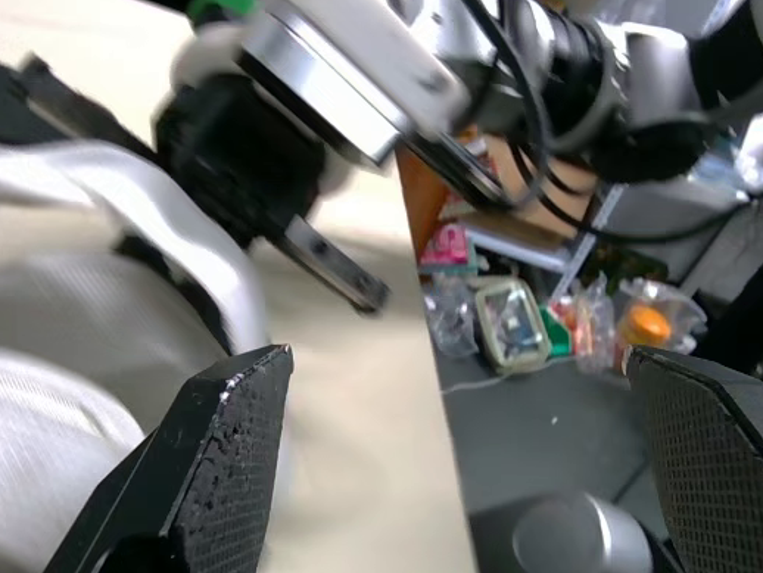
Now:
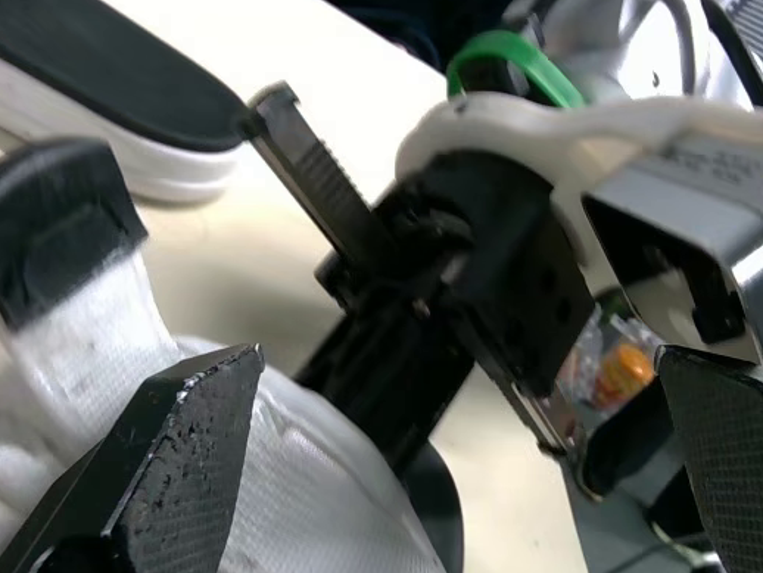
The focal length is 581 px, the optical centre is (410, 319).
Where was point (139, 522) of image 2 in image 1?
on the gripper
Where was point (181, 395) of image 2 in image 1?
on the gripper
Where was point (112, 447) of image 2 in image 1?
on the gripper
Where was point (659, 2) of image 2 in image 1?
out of view
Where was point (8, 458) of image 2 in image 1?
out of view
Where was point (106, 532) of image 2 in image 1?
on the gripper
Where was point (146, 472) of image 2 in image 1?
on the gripper
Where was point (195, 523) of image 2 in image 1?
on the gripper
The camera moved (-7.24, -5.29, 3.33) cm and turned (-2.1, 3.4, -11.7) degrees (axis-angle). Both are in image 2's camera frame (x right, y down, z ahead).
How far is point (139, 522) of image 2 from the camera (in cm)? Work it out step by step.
Same point in image 1: it moves with the camera, so can't triangulate
Estimated depth ≈ 5.9 cm
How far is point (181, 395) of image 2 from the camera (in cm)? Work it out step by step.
Same point in image 1: it moves with the camera, so can't triangulate
Estimated depth ≈ 7.0 cm
